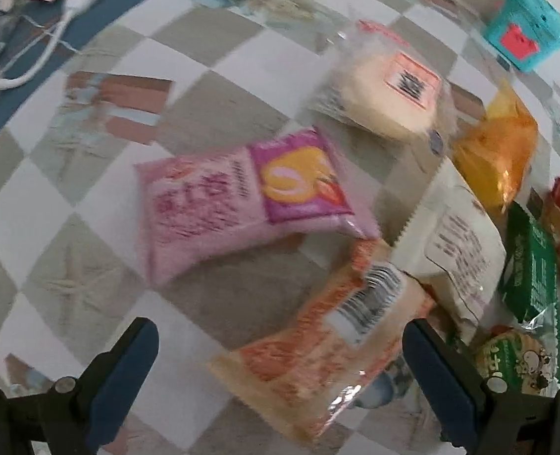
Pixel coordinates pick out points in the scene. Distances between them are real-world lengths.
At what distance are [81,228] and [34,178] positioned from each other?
5.7 cm

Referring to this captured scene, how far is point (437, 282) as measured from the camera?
5.21 inches

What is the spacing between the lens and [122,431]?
0.12 metres

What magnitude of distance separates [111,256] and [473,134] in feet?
0.74

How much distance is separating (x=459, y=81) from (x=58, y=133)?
311 millimetres

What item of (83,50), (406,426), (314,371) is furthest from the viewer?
(83,50)

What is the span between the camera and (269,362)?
0.11m

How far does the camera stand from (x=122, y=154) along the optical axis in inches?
6.20

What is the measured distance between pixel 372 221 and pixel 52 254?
17.3cm

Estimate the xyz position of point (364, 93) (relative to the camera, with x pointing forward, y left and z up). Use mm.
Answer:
(143, -44, 70)

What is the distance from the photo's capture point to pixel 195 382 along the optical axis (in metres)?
0.13

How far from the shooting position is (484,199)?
0.495 ft

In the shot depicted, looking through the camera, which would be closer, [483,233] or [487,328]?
[483,233]

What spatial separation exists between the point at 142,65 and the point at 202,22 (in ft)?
0.20

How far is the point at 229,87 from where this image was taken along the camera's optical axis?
17.6cm

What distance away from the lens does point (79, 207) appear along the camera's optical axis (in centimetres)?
14.7

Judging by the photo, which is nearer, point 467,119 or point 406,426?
point 406,426

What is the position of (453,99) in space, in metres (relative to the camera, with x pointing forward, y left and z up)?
(0.198, -0.138, 0.102)

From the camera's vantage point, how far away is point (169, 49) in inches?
7.10

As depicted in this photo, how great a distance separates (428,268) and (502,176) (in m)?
0.07

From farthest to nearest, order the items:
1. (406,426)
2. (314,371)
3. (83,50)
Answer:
1. (83,50)
2. (406,426)
3. (314,371)

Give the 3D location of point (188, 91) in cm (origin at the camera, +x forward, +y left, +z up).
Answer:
(17.2, 5.7, 8.6)
